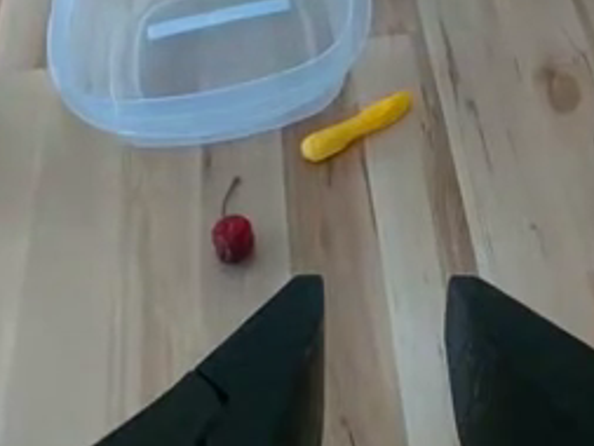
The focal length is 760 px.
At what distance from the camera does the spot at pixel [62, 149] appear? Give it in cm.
approximately 43.1 cm
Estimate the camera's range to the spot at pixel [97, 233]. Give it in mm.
approximately 398 mm
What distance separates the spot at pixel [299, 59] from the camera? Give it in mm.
approximately 441 mm
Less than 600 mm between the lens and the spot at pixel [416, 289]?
yes
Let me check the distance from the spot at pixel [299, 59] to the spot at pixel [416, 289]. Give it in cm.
approximately 16.1 cm
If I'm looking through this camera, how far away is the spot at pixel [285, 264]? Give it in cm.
approximately 37.3 cm
